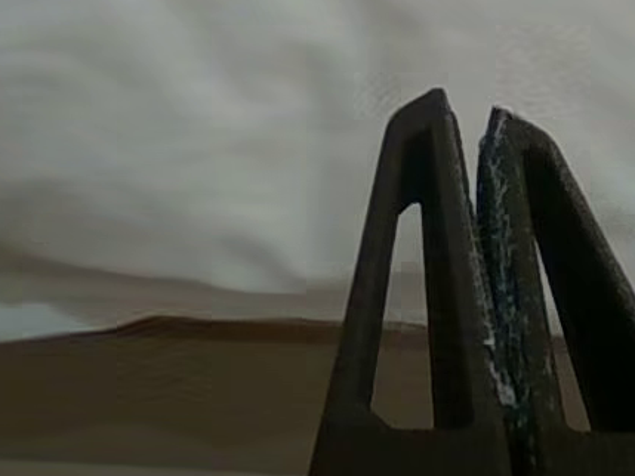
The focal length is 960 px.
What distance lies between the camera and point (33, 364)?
2.474ft

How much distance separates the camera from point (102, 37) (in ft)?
1.253

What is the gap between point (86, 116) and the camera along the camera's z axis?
39.5 centimetres

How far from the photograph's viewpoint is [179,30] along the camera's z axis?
1.249 ft

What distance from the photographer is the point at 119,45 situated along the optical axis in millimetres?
383

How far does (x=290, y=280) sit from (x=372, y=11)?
128mm

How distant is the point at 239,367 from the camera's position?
70.8cm

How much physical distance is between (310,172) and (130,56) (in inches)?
3.34

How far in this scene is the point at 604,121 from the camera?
369mm

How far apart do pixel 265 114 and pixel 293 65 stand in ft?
0.076

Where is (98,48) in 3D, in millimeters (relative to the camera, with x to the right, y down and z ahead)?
(-85, -75, 383)

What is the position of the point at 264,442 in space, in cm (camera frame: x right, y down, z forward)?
(-4.1, 16.6, 80.3)

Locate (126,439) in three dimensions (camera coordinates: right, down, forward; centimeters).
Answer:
(-15.6, 16.6, 82.6)

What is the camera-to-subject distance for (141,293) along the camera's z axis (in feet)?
1.761

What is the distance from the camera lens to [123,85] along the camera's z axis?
1.275 feet
